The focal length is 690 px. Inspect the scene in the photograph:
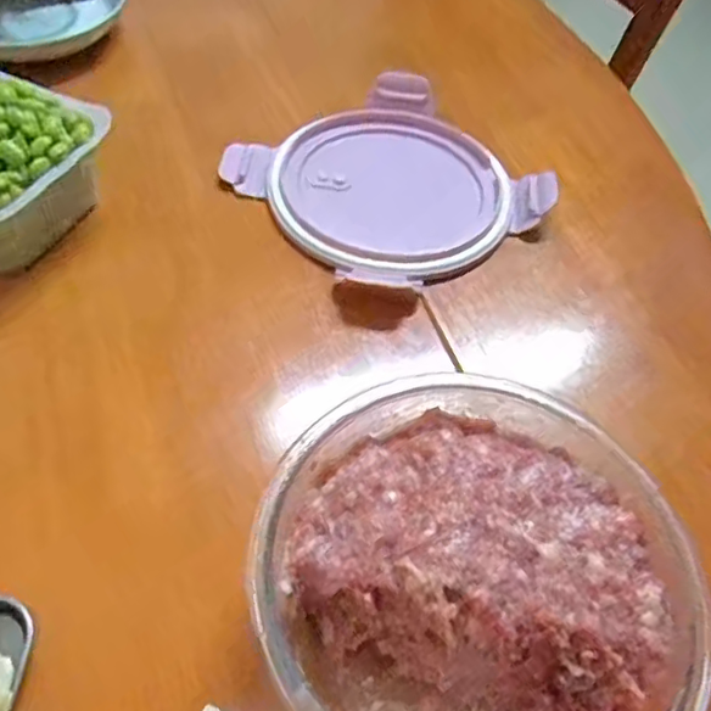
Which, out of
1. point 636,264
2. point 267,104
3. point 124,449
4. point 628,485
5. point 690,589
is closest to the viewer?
point 690,589

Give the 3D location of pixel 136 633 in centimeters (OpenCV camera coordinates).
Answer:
(-9.4, 12.0, 29.7)

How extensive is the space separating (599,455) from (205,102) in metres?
0.377

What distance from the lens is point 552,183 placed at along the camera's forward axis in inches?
18.13

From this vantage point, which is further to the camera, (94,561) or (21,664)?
(94,561)

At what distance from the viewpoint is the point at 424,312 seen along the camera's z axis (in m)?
0.416

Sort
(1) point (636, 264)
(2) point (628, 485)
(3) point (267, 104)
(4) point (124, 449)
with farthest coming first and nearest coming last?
1. (3) point (267, 104)
2. (1) point (636, 264)
3. (4) point (124, 449)
4. (2) point (628, 485)

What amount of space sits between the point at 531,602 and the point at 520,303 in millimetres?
207

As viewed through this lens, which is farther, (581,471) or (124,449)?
(124,449)

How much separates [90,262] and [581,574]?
318mm

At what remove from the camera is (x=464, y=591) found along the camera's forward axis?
253mm

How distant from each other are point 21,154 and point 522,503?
12.67 inches

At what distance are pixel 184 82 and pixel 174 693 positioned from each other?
41.6 centimetres

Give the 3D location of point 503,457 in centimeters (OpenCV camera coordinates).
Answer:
(6.4, 4.4, 29.6)

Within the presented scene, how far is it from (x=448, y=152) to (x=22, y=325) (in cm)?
30.5

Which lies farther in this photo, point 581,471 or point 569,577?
point 581,471

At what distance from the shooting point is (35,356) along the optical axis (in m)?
0.369

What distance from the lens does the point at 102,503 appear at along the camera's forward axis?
1.064 ft

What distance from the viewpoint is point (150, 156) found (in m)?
0.469

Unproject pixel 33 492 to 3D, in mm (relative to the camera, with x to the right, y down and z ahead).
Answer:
(-152, 65, 325)

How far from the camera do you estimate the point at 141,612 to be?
302mm

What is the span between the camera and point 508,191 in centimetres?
47.2

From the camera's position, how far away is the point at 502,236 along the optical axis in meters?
0.455
